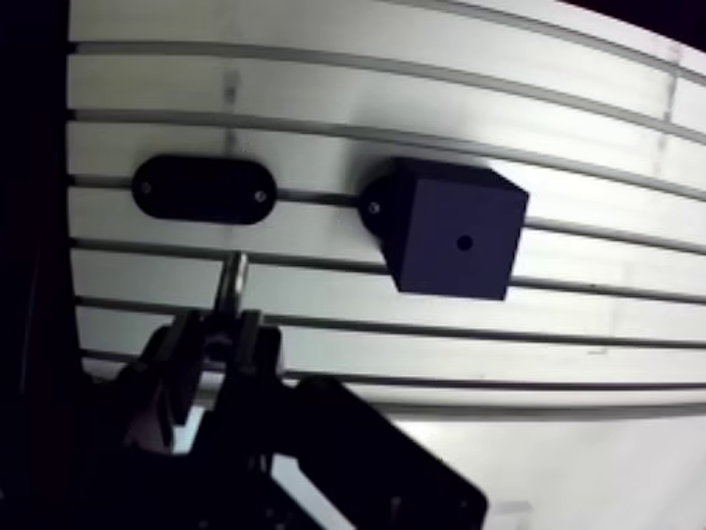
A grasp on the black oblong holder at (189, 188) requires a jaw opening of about 4.3cm.
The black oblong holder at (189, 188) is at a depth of 36.1cm.
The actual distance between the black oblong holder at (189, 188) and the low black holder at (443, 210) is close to 17.0cm.
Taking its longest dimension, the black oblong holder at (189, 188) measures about 10.3cm.
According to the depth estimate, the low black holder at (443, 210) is 31.8cm from the camera.
